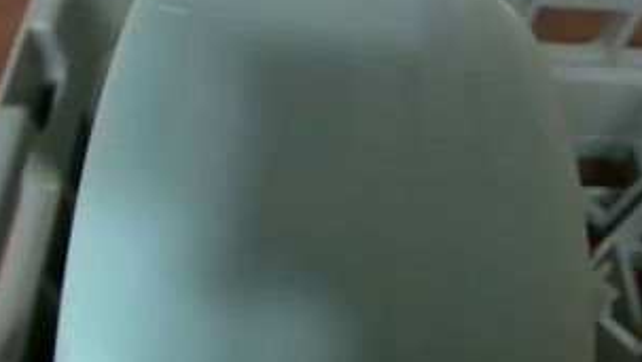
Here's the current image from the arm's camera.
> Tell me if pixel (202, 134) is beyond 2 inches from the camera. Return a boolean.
true
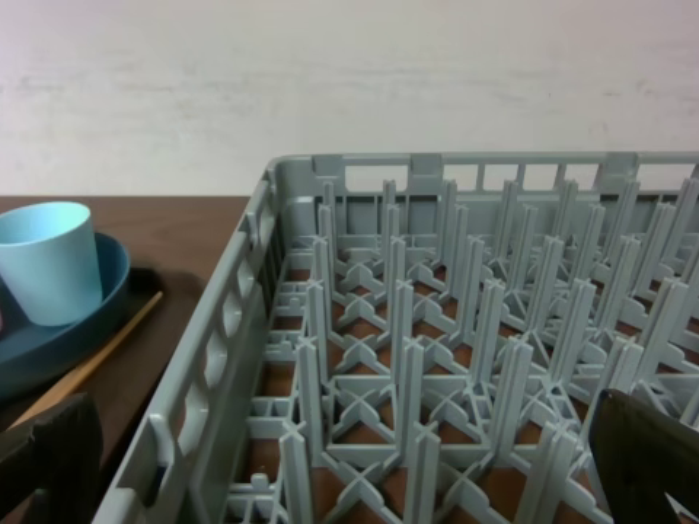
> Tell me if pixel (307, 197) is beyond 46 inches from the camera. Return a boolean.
false
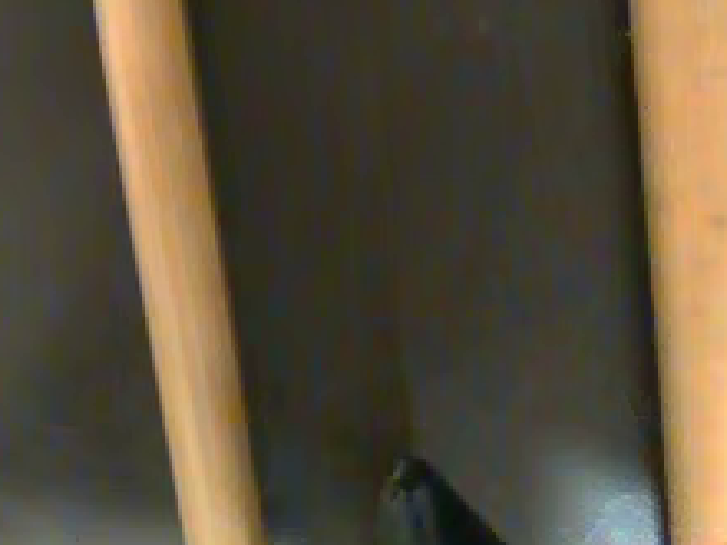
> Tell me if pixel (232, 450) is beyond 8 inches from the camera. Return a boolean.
false
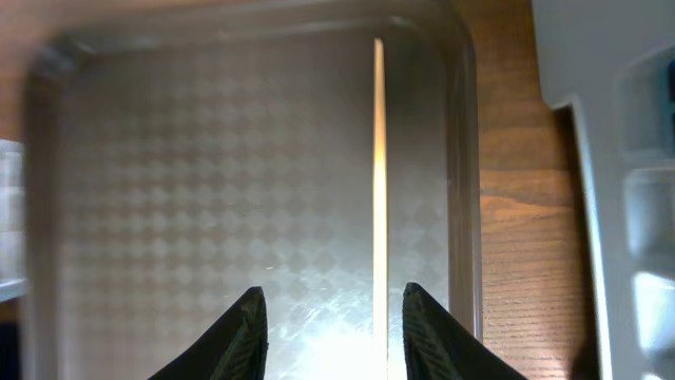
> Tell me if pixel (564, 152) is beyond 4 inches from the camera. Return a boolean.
true
